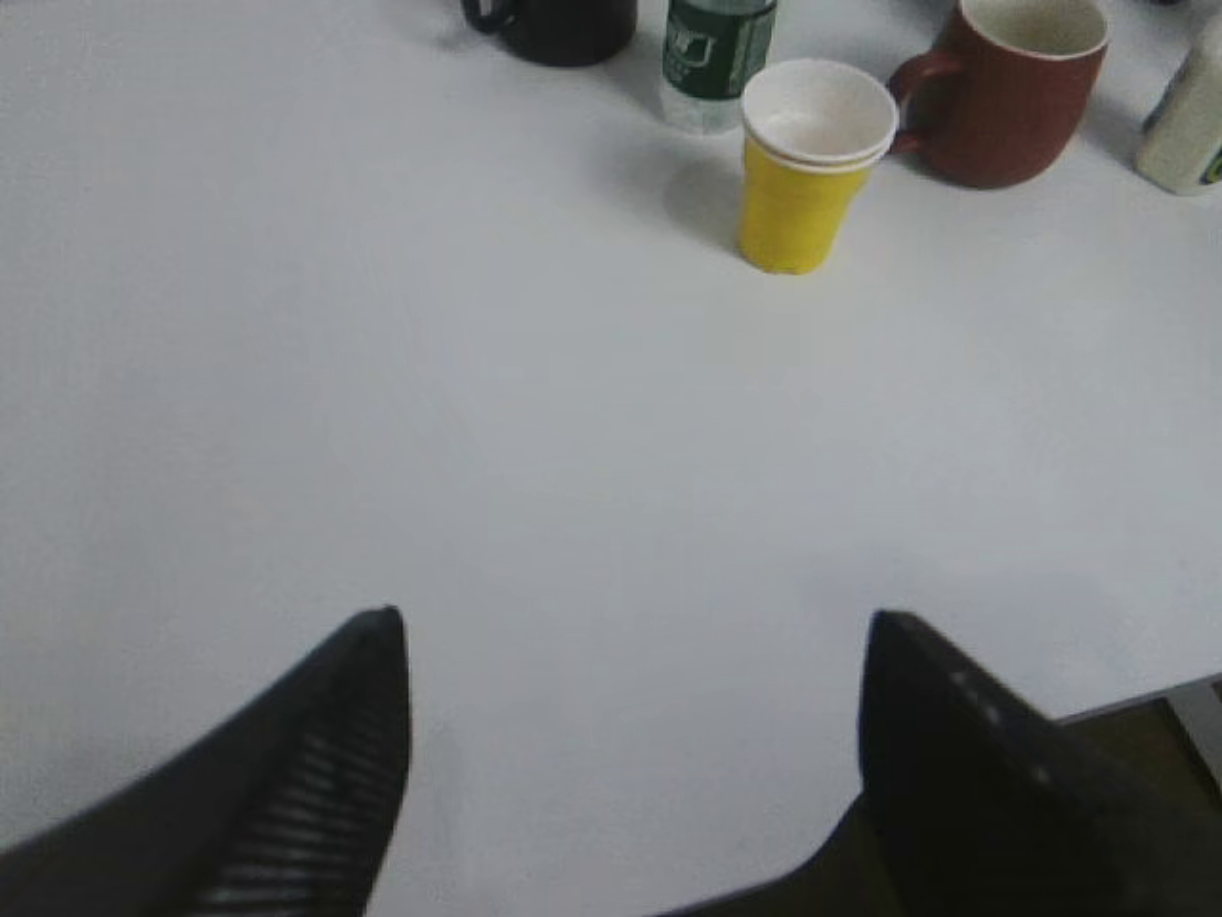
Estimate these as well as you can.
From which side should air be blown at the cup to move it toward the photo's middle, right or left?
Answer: right
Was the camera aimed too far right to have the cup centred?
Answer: no
